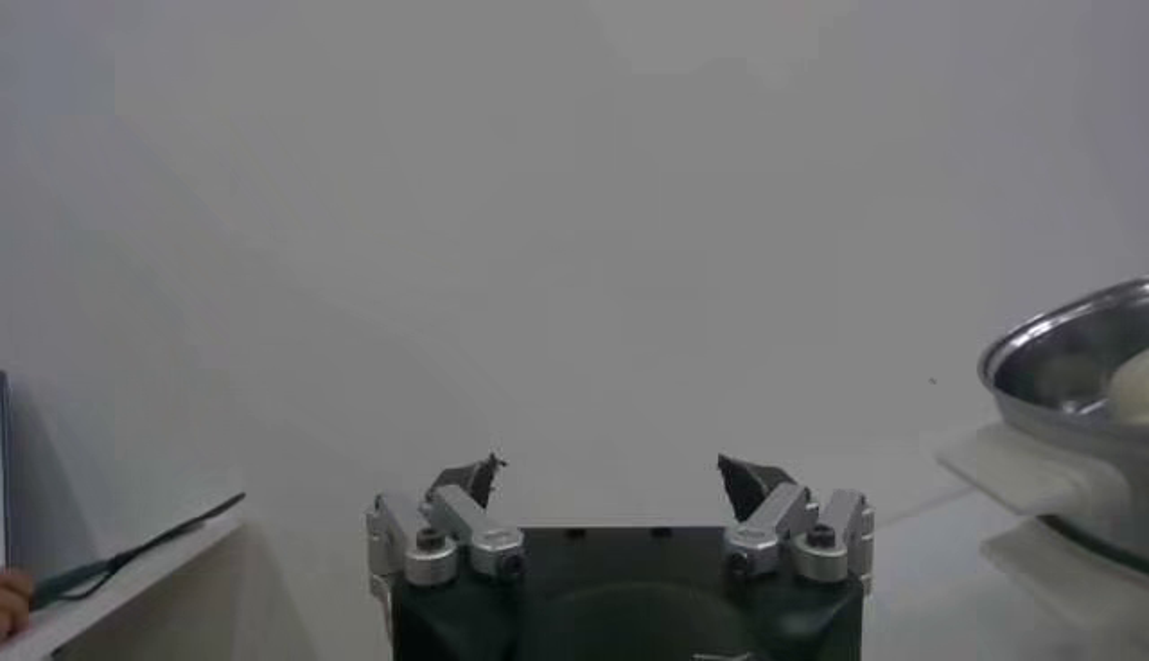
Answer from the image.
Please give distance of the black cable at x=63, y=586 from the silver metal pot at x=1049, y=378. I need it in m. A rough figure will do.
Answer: In the real scene, the black cable at x=63, y=586 and the silver metal pot at x=1049, y=378 are separated by 0.84 m, point to point.
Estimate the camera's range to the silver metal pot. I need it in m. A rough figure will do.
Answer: The camera depth at the silver metal pot is 0.39 m.
